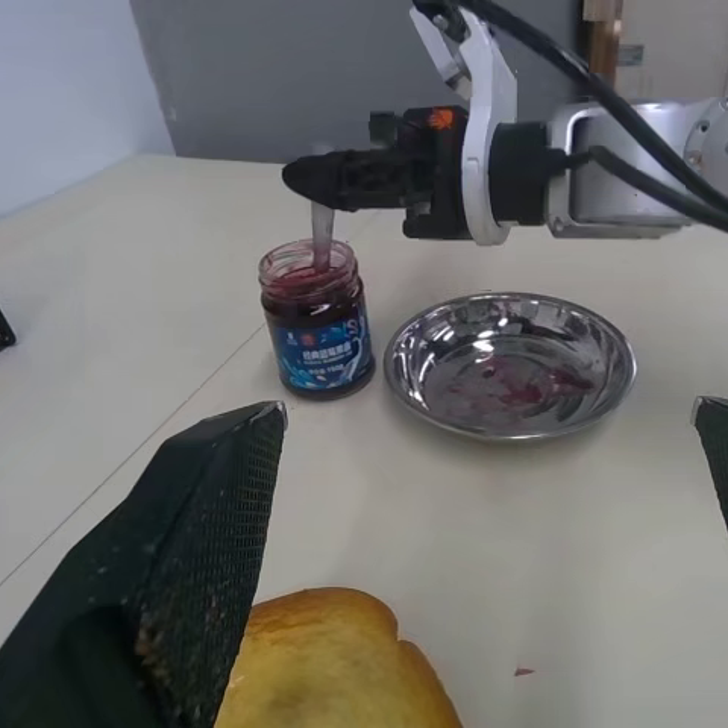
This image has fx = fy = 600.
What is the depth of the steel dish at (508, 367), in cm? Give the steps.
Actual size ≈ 13.7 cm
Opposite edges: (384, 367), (636, 367)
Apparent size = 636 − 384 = 252 px
Depth = focal length × actual size / apparent size = 600 × 13.7 / 252 = 32.6 cm
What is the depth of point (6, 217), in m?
0.608
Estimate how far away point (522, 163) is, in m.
0.248
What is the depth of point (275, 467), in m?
0.099
